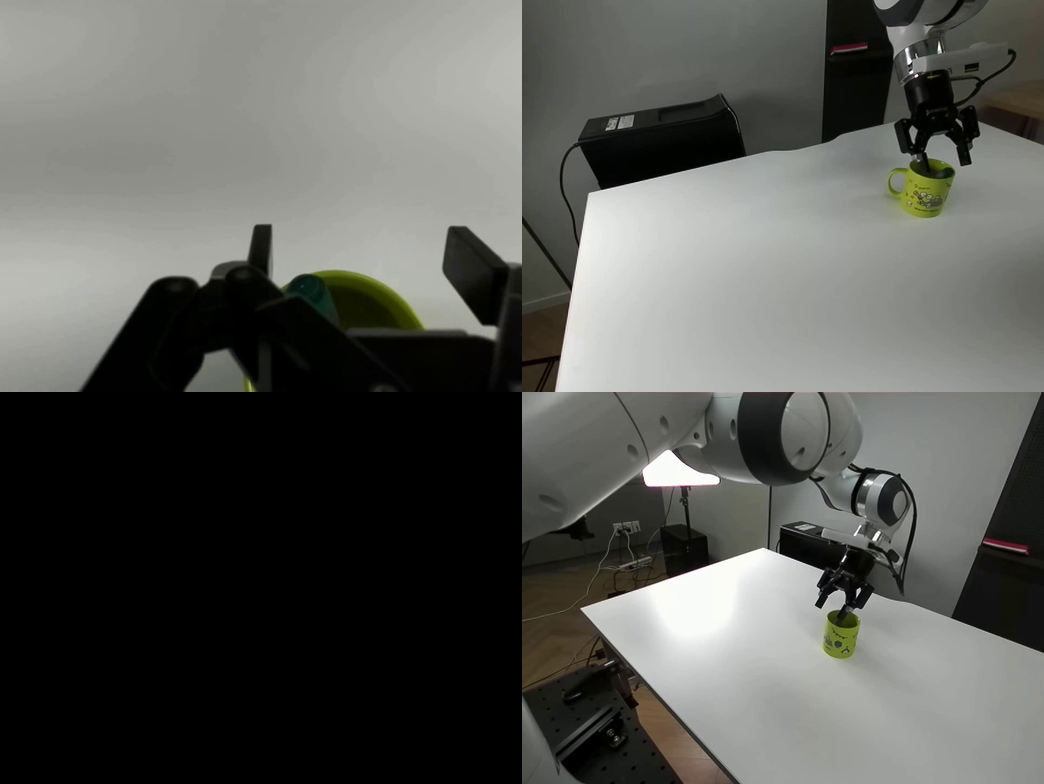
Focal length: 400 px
Q: How distant is pixel (507, 123) from pixel (301, 225)? (Unit: centimeters) Tell me briefly.
A: 17.7cm
Q: please estimate depth for pixel (383, 52)
(Unit: centimeters) Tell me briefly.
A: Looks like 33.0cm.
Q: how far away is pixel (506, 57) from the camera in this shot
(Unit: centimeters) Tell me briefly.
A: Around 31.2cm.
Q: Depth order question: does pixel (507, 123) come after pixel (87, 36) going away from the camera?
A: nope
Q: How long would a straight line from pixel (383, 52) to pixel (31, 290) be? (Unit: centimeters) Answer in a sentence.
A: That's roughly 33.7cm.
Q: What distance is pixel (243, 80) from the camera at? (Unit: centimeters) Tell me briefly.
A: Somewhere near 34.2cm.
